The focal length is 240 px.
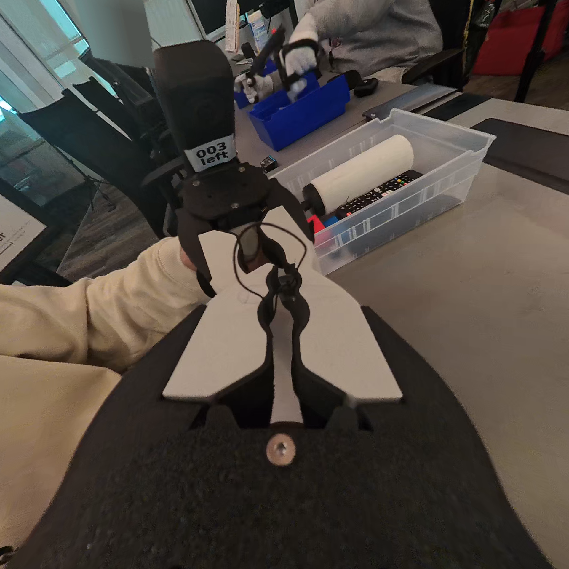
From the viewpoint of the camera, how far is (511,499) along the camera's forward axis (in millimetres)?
199

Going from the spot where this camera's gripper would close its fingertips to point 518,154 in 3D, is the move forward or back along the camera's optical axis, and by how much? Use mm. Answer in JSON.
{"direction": "forward", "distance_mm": 273}

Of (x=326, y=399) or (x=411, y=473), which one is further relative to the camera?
(x=326, y=399)

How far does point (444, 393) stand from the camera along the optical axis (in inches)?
2.52

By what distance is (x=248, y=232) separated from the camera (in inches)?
7.88

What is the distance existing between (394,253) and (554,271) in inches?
7.13

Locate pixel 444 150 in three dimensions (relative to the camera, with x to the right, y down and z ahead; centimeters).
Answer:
(25.8, -21.6, 38.6)

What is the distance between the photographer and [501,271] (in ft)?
1.018

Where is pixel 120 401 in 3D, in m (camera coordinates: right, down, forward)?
(-0.042, 0.030, 0.062)

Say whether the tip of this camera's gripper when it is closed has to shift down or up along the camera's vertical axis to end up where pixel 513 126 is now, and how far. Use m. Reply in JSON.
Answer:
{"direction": "up", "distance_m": 0.293}

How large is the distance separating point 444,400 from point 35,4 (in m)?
5.732

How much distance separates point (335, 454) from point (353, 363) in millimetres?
28

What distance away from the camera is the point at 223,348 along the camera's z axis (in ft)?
0.250

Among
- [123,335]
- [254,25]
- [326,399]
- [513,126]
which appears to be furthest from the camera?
[254,25]

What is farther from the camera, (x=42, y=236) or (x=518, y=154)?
(x=42, y=236)

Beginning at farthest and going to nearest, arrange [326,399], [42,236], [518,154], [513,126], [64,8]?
[64,8] > [42,236] > [513,126] > [518,154] > [326,399]

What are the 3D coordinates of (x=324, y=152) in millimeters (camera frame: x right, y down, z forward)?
(78, -254, 460)

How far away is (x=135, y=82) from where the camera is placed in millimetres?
1332

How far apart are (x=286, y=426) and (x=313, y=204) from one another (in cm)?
36.9

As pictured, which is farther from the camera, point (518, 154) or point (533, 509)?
point (518, 154)

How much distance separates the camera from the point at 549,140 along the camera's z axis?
1.348 ft

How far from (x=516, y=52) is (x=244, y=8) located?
8.663 feet

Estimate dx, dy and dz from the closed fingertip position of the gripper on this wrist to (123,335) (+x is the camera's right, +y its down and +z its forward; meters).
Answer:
(-0.239, 0.085, 0.211)

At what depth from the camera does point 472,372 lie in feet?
0.850

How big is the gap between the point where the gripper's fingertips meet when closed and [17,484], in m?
0.360

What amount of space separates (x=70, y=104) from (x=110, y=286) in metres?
1.187

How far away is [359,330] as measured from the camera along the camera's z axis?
8.3 cm
